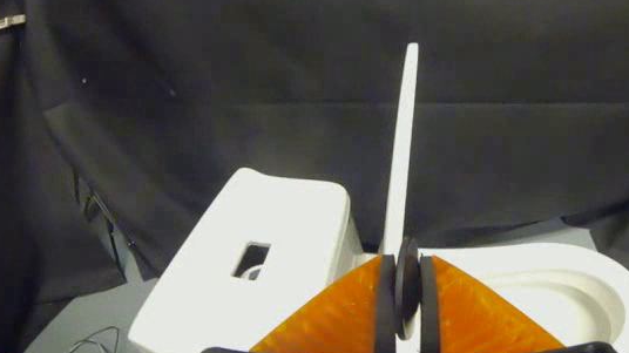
The surface at column 243, row 219 lies at a distance from the surface at column 142, row 286 of about 96.1 cm.
The surface at column 243, row 219 lies at roughly 50.3 cm from the camera.
Relative to the camera, the surface at column 227, row 351 sits at a depth of 8.8 cm.
